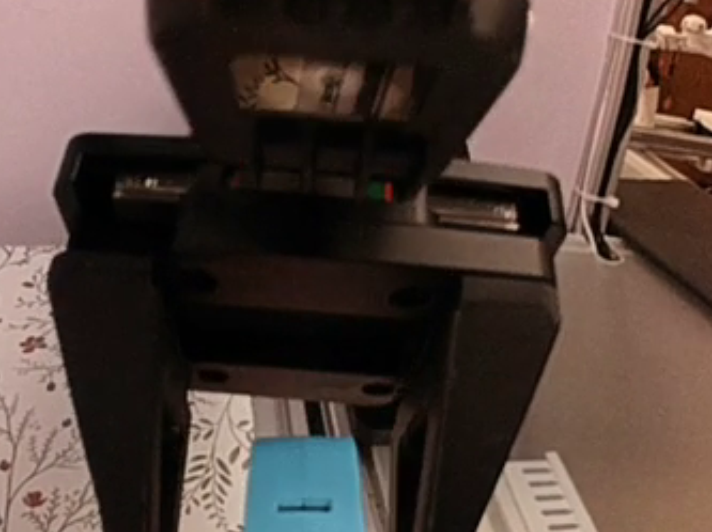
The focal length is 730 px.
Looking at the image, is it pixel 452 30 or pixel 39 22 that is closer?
pixel 452 30

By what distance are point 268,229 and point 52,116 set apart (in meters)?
0.53

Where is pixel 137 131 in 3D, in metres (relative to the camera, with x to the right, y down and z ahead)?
(-0.186, -0.118, 0.602)

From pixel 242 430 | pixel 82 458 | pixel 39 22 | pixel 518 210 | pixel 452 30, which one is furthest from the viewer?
pixel 39 22

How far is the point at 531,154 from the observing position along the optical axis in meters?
0.68

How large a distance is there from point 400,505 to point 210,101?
0.10 meters

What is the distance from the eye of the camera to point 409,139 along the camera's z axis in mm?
98

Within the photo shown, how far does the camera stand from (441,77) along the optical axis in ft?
0.24

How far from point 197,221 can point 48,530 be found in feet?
0.84

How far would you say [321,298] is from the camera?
134 mm

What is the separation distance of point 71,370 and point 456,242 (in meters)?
0.07

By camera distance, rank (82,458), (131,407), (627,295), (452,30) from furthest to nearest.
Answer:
(627,295), (82,458), (131,407), (452,30)

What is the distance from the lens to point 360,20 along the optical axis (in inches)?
2.54

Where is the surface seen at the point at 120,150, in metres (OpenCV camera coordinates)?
(-0.044, -0.022, 0.133)

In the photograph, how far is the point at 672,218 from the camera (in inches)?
29.49

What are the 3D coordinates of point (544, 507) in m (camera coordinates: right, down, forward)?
(0.102, 0.126, 0.365)

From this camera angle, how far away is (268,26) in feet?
0.21

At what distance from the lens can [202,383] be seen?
17.0cm

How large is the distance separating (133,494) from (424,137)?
0.247ft

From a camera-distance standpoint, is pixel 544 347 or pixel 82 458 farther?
pixel 82 458

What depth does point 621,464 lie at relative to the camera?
40.4 cm

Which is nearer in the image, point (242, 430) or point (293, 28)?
point (293, 28)

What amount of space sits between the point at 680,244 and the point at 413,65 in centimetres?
69.5
